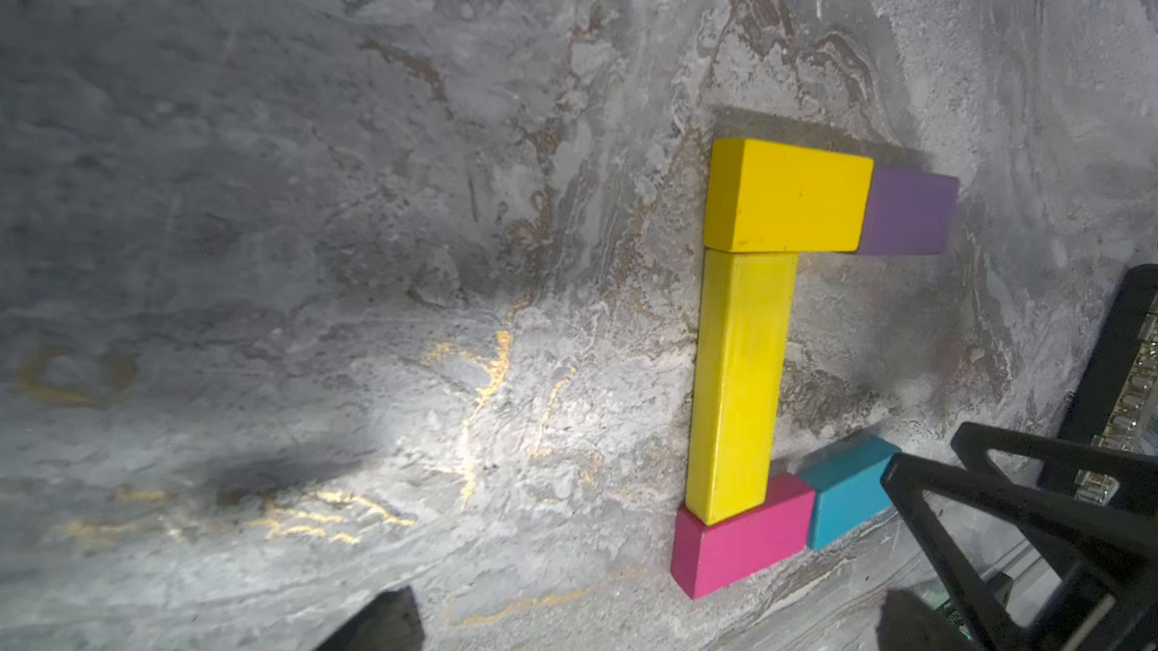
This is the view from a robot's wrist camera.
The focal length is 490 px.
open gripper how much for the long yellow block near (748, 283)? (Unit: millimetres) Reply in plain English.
Probably around 30 mm.
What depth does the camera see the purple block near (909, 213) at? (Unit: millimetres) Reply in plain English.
Around 186 mm.
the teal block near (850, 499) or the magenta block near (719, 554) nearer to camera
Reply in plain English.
The nearer one is the magenta block.
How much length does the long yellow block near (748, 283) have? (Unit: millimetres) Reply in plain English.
Approximately 87 mm.
